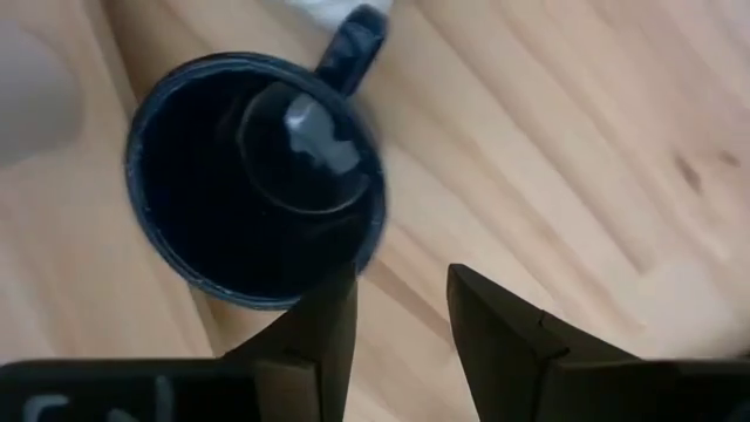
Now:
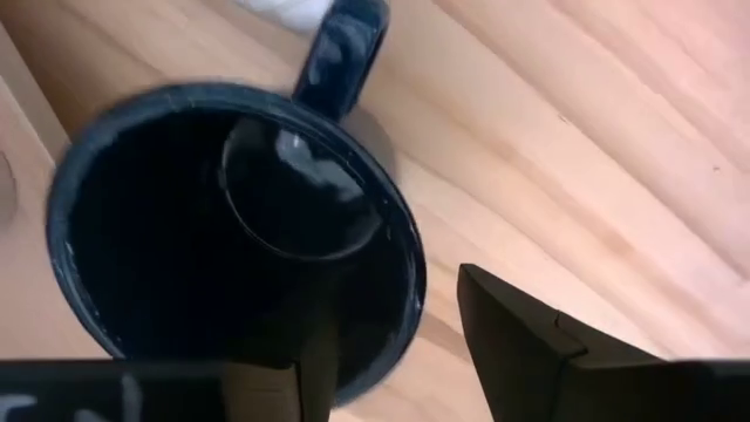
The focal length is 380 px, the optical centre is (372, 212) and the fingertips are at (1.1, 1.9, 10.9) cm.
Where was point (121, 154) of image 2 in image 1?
[184, 100]
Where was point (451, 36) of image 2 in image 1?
[438, 52]
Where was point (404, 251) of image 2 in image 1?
[374, 207]
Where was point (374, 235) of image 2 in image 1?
[357, 200]
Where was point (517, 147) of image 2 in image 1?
[478, 145]
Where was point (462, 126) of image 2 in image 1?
[438, 123]
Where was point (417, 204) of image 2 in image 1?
[395, 181]
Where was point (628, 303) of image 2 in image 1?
[552, 283]
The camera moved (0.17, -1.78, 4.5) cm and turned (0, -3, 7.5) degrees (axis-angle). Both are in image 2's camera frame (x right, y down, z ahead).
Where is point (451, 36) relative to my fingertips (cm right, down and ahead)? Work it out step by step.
In image 1: (438, 52)
Lens distortion: small
Without the rotation = (438, 52) rotated by (0, 3, -7.5) degrees = (437, 42)
Shift in x = 437 - 451 = -14 px
Pixels from centre = 437 - 372 = 65 px
Depth = (focal length · move right - pixels from centre · move ahead) / shift = (380 · 0.17 - 65 · 4.5) / (-14) = (64.6 - 292.5) / (-14) = -227.9 / (-14) = 16.3 cm
Right of the camera = (x - centre x) · depth / focal length = (451 - 372) · 16.3 / 380 = 3.4 cm
Down from the camera = (y - centre y) · depth / focal length = (36 - 212) · 16.3 / 380 = -7.5 cm
Offset = (right, down, depth) - fingertips = (3.4, -7.5, 16.3) - (1.1, 1.9, 10.9) = (2.3, -9.4, 5.4) cm
Is that point where the fingertips would close? no
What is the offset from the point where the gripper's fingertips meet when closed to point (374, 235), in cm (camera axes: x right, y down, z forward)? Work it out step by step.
In image 1: (357, 200)
Lens distortion: small
Without the rotation = (357, 200) rotated by (0, 3, -7.5) degrees = (375, 201)
Shift in y = 201 - 235 = -34 px
Pixels from centre = 201 - 212 = -11 px
Depth = (focal length · move down - pixels from centre · move ahead) / shift = (380 · (-1.78) - (-11) · 4.5) / (-34) = (-676.4 - (-49.5)) / (-34) = -626.9 / (-34) = 18.4 cm
Right of the camera = (x - centre x) · depth / focal length = (374 - 372) · 18.4 / 380 = 0.1 cm
Down from the camera = (y - centre y) · depth / focal length = (235 - 212) · 18.4 / 380 = 1.1 cm
Offset = (right, down, depth) - fingertips = (0.1, 1.1, 18.4) - (1.1, 1.9, 10.9) = (-1.0, -0.8, 7.5) cm
Is that point where the fingertips would close? no
